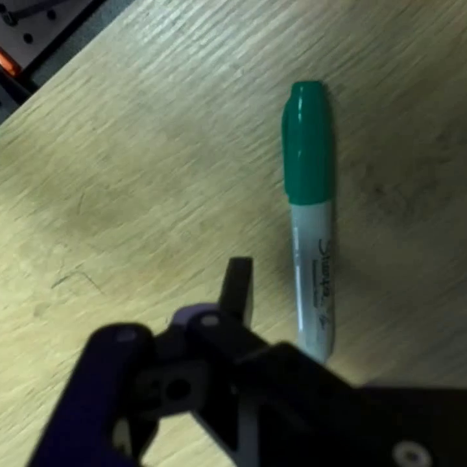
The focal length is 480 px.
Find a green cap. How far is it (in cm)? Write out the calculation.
Pixel: (307, 125)
Opposite edges: (304, 82), (310, 203)
Span in the image = √((310 - 304)² + (203 - 82)²) = 121 px
Actual span ≈ 5.2 cm
Depth = focal length · actual span / span in the image = 480 · 5.2 / 121 = 20.6 cm
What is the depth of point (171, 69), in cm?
20.9
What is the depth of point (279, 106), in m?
0.213
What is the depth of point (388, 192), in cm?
22.5
